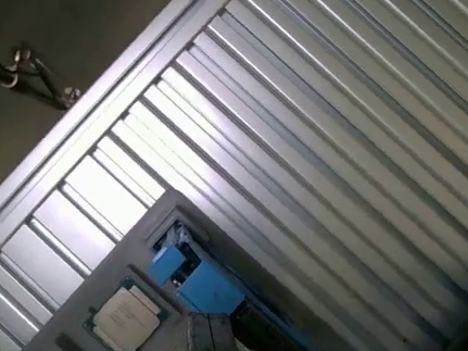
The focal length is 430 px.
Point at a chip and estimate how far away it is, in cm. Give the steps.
Pixel: (126, 316)
Endpoints: (105, 344), (148, 295)
Size in pixels = sqrt((148 - 105)^2 + (344 - 295)^2) = 65 px
Real size ≈ 5.0 cm
Distance = focal length * real size / size in pixels = 430 * 5.0 / 65 = 33.1 cm
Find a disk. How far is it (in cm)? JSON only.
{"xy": [195, 277], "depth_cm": 19.4}
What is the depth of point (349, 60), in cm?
35.9
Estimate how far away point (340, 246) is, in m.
0.351
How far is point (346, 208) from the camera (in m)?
0.352
